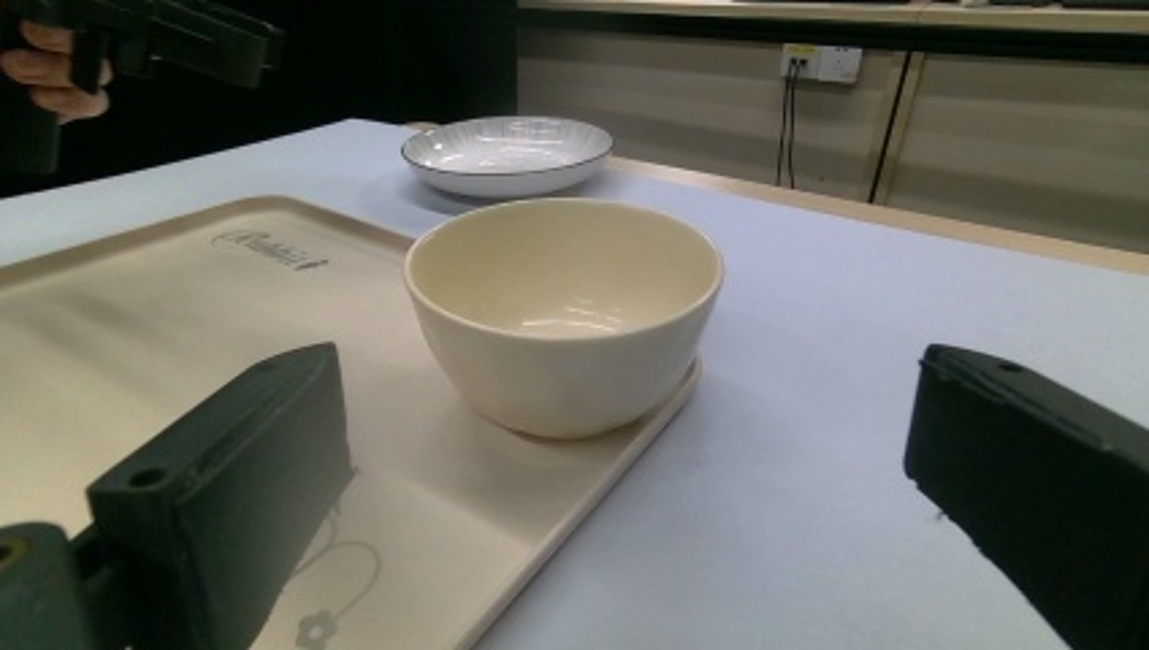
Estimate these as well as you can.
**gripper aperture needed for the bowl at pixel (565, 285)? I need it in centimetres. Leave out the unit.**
10.1

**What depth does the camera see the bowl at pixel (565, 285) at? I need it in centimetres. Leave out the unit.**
29.5

